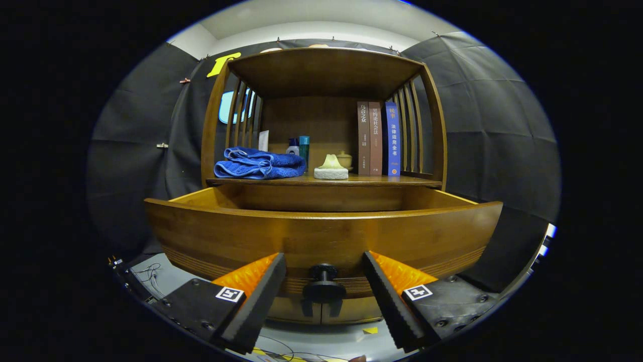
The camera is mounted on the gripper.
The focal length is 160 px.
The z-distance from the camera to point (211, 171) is 307 mm.
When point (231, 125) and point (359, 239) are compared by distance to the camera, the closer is point (359, 239).
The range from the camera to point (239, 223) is 134 mm.
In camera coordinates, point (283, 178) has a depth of 345 mm.
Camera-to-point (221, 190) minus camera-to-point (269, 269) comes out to 203 mm.
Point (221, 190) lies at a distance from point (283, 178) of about 146 mm.
